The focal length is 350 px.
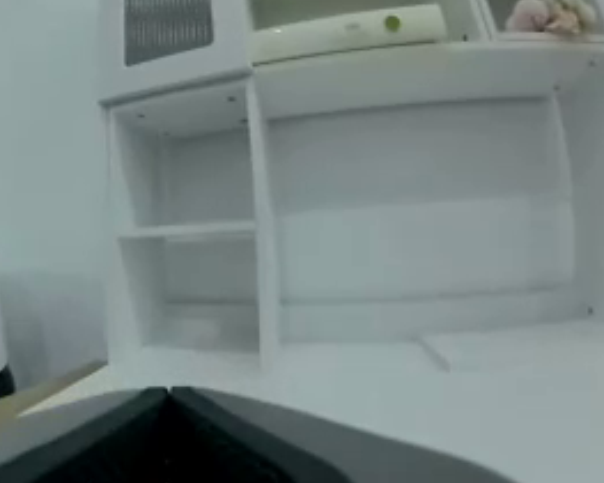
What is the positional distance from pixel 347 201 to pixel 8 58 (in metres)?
1.146

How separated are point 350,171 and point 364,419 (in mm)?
503

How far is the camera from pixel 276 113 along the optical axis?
73.6 cm

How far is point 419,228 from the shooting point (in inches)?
30.55

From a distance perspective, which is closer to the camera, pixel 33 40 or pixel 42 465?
pixel 42 465

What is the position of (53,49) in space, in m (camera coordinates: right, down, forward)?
(-0.690, -0.588, 0.756)

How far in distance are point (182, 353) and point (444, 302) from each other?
554 mm

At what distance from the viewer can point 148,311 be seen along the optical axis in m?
0.675

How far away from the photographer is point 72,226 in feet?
2.533

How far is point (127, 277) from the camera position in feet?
1.937

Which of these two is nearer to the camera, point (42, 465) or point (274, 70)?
point (42, 465)

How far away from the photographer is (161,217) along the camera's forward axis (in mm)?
754

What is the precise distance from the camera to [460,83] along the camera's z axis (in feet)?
2.187

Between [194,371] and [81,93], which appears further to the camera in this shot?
[81,93]

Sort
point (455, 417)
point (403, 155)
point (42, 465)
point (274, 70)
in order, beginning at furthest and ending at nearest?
point (403, 155), point (274, 70), point (455, 417), point (42, 465)

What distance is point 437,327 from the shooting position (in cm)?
77.4

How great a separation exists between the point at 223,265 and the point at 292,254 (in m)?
0.157

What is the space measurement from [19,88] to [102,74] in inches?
22.31

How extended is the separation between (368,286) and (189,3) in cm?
66.3

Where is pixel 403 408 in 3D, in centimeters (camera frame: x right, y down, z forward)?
(14.5, 21.9, 47.0)

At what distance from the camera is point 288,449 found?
79 mm

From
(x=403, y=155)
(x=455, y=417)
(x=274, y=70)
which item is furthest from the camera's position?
(x=403, y=155)

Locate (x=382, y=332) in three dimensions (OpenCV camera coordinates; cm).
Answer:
(17.7, 19.2, 77.9)
